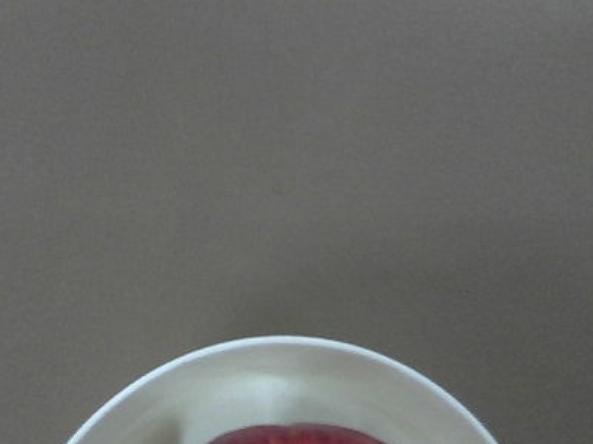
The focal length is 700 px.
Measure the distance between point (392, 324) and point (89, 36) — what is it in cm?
13.0

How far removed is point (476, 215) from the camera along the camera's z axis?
0.719ft

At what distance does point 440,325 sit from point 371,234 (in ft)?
0.113

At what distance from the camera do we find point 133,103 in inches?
8.51

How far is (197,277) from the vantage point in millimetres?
208

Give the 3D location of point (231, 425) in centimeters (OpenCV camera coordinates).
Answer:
(-1.8, 5.6, 18.8)

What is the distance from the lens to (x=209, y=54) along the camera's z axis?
0.725 feet

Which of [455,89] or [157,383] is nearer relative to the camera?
[157,383]

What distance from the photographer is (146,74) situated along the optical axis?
218 mm

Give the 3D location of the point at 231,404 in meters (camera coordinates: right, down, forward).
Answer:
(-0.018, 0.050, 0.188)

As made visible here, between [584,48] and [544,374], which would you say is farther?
[584,48]

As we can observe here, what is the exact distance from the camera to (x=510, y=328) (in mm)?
214

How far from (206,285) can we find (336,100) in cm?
7.1

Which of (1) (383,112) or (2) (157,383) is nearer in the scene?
(2) (157,383)

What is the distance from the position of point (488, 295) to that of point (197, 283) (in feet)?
0.288

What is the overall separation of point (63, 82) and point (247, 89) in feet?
0.188

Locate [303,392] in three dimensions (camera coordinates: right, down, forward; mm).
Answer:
(2, 47, 191)

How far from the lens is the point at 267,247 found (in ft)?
0.694

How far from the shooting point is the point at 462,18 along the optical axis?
231 mm

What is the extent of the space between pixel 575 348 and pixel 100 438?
0.462 ft

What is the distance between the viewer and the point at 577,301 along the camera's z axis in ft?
0.712

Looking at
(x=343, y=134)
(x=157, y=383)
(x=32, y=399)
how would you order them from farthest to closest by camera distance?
(x=343, y=134)
(x=32, y=399)
(x=157, y=383)

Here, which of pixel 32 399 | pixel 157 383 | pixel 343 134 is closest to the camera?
pixel 157 383
